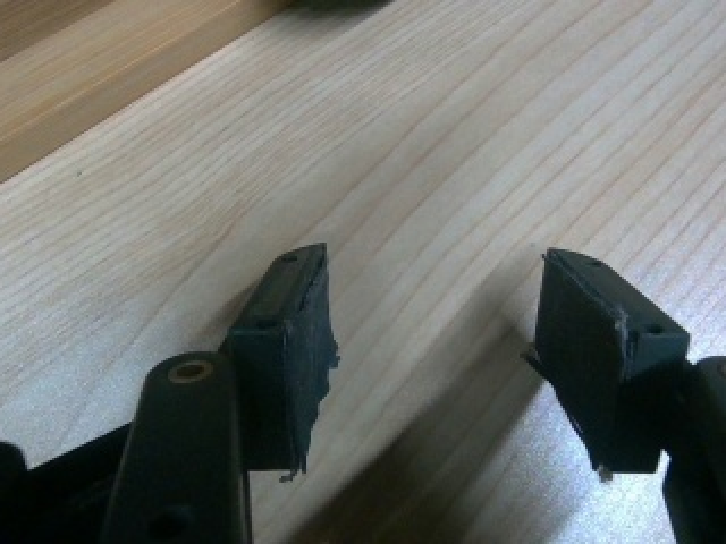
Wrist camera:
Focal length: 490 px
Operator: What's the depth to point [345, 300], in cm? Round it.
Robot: approximately 11 centimetres
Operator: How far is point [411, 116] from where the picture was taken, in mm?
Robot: approximately 129 millimetres
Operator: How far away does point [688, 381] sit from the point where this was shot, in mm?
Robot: approximately 65 millimetres
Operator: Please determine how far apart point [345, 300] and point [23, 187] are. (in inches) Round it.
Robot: approximately 3 inches
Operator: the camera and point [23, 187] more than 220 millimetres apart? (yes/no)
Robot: no
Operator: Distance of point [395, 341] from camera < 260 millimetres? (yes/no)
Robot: yes
